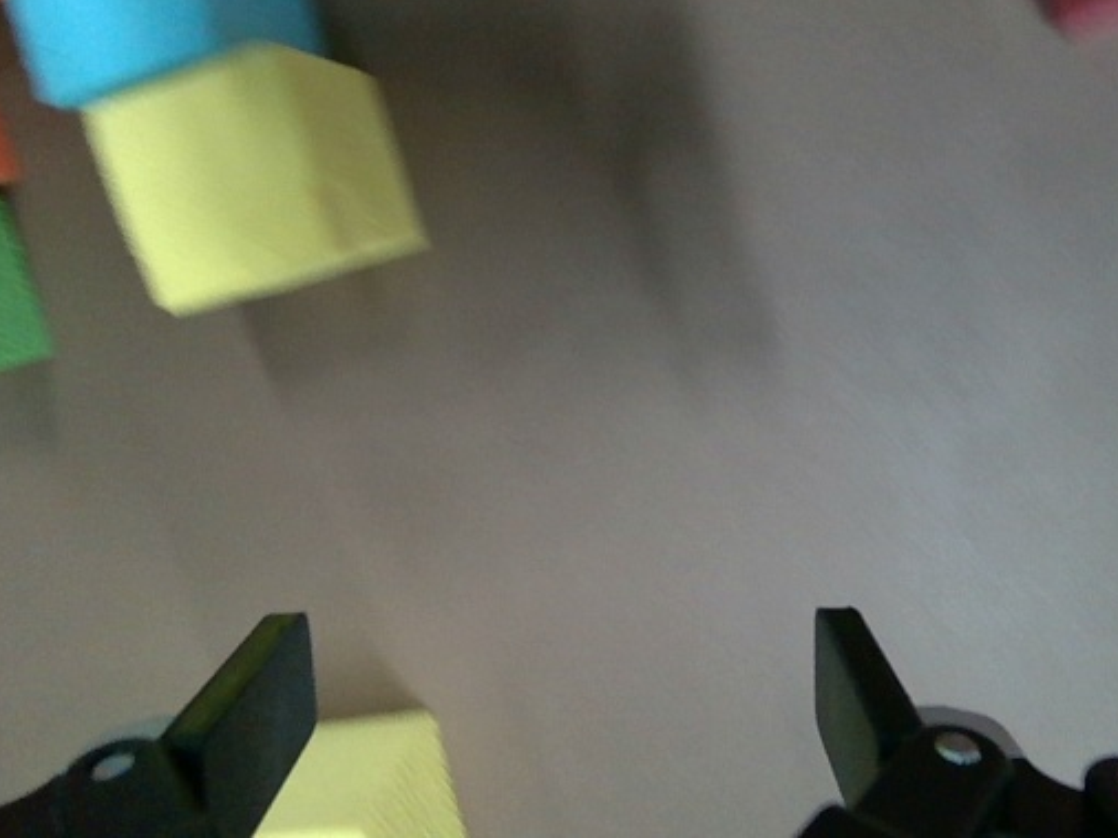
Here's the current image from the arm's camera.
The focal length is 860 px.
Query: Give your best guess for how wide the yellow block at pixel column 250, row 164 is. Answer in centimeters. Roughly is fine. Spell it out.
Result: Nine centimetres.
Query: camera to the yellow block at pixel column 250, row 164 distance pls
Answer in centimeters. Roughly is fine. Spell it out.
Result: Twenty-three centimetres.
